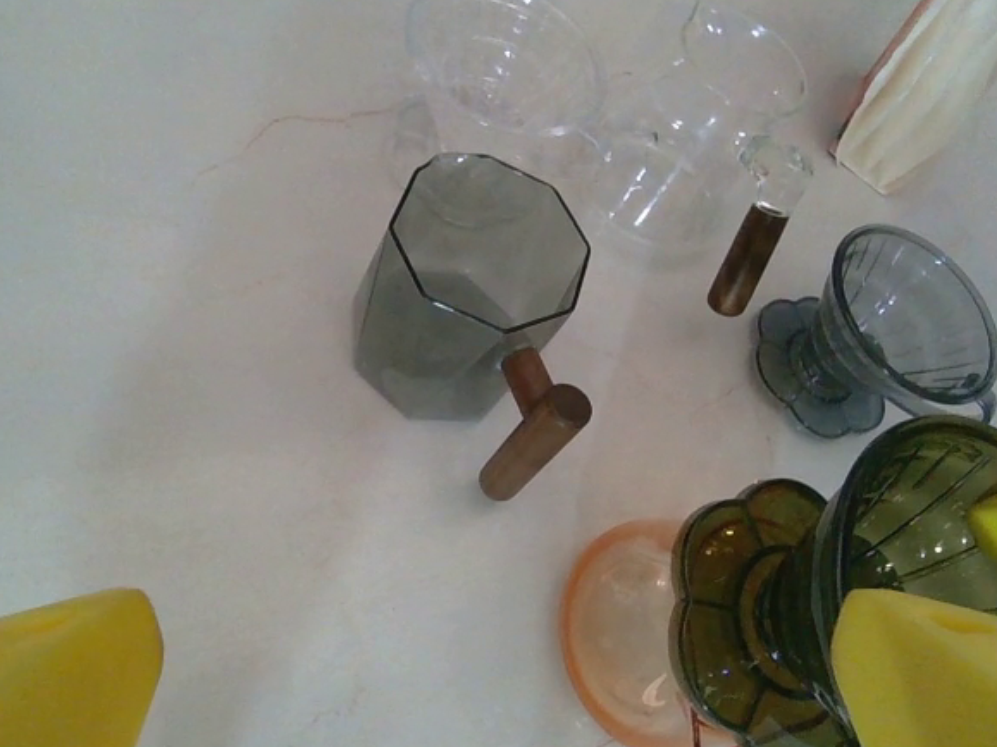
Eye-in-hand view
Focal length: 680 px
the depth move for the blue-grey dripper @ (891, 329) to reach the grey mug @ (470, 290), relative to the camera, is closer
Relative to the blue-grey dripper @ (891, 329), the grey mug @ (470, 290) is on the left in the image.
